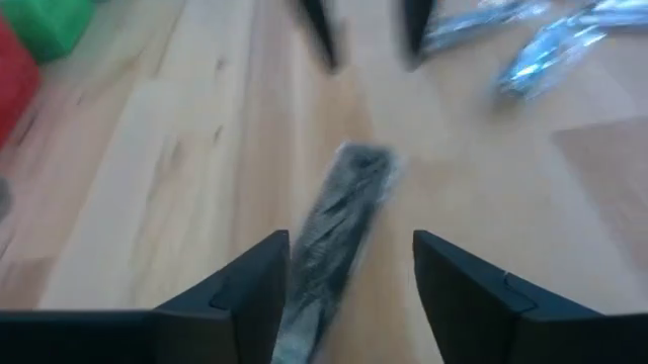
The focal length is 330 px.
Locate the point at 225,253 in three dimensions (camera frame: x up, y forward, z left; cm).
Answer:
(-3.3, 15.8, 4.9)

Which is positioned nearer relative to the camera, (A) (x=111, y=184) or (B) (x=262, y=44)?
(A) (x=111, y=184)

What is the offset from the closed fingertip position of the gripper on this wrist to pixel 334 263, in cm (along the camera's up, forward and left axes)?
(-1.6, 3.6, 0.6)

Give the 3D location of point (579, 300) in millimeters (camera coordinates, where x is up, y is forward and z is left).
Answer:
(-43, 120, -94)

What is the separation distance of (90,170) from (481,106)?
24.3 cm

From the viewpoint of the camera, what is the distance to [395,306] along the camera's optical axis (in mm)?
131

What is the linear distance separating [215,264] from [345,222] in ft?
0.214

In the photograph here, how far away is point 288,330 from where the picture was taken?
13.3 cm

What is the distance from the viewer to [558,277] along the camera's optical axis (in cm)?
12.6

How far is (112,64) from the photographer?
28.4 cm

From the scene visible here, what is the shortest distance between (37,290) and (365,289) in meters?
0.166

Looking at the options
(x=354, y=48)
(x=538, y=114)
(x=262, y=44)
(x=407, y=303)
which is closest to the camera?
(x=407, y=303)

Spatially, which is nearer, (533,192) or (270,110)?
(533,192)

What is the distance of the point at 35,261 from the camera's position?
0.176 m

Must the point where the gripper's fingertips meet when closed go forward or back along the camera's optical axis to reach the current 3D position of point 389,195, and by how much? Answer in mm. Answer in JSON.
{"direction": "forward", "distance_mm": 51}

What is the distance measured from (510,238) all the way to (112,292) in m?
0.185

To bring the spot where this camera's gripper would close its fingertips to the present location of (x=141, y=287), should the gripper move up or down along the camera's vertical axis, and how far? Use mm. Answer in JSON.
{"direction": "down", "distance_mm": 30}

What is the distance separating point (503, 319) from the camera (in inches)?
2.39

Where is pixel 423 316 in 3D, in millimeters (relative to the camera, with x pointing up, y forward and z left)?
(-51, 127, -38)

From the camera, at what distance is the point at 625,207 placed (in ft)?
0.447

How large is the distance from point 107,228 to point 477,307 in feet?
0.622

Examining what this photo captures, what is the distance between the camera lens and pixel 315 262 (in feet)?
0.484

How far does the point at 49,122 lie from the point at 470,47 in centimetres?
31.2

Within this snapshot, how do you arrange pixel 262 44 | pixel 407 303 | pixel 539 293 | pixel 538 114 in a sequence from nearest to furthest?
pixel 539 293, pixel 407 303, pixel 538 114, pixel 262 44

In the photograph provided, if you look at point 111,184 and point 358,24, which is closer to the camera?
point 111,184

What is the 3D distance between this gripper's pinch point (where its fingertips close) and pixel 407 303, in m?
0.042

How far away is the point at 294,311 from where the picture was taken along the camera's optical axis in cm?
13.7
